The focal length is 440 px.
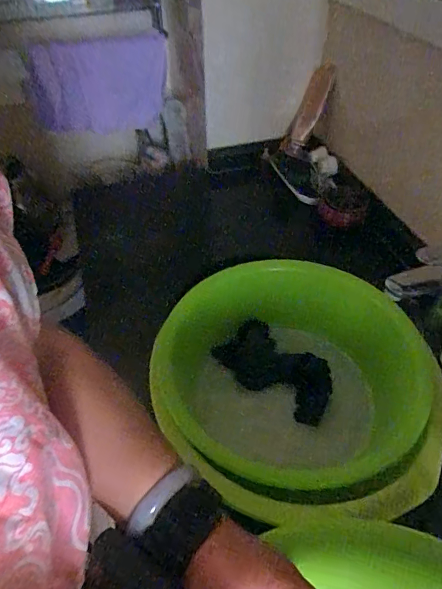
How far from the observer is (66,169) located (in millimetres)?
1158

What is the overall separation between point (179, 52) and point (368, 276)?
26.12 inches

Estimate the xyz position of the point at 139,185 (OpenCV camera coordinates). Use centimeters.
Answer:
(-21.4, -28.8, 116.0)

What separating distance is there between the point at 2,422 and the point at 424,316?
1.836ft

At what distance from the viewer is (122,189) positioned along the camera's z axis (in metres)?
1.165

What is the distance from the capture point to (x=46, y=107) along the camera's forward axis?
3.543ft

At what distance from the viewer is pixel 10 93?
3.513 ft

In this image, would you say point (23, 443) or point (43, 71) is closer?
point (23, 443)

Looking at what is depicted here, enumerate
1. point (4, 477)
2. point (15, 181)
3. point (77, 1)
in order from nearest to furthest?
point (4, 477), point (77, 1), point (15, 181)

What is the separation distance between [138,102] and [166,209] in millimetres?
266

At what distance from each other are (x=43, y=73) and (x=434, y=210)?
3.116ft

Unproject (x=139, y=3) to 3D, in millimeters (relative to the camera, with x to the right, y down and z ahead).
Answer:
(-178, -637, 962)

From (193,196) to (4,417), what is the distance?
0.939m

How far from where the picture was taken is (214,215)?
3.711 ft

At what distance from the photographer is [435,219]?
52.5cm

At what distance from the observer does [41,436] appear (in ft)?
0.878

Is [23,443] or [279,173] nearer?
[23,443]

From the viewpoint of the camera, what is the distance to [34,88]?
41.75 inches

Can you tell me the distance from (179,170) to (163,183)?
58mm

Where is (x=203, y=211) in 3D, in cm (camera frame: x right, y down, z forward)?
(-4.6, -21.4, 113.6)

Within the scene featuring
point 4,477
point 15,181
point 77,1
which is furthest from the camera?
point 15,181

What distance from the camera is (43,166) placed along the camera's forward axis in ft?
3.778

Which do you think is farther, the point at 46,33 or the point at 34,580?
the point at 46,33
